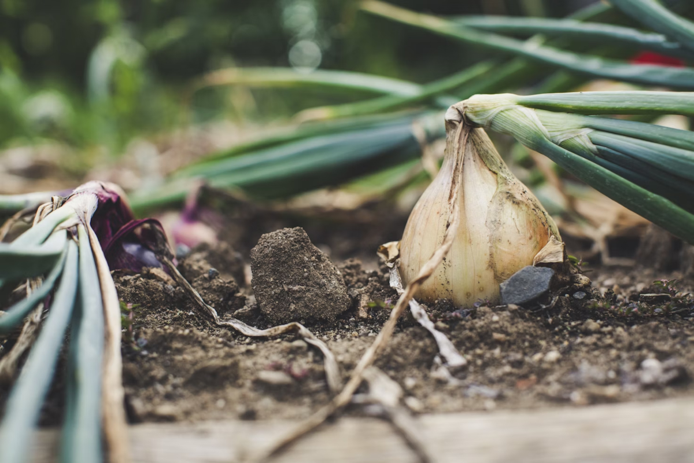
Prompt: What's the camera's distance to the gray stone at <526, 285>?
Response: 30.0 centimeters

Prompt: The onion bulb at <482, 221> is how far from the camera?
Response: 30.6 centimeters

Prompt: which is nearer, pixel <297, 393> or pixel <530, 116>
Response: pixel <297, 393>

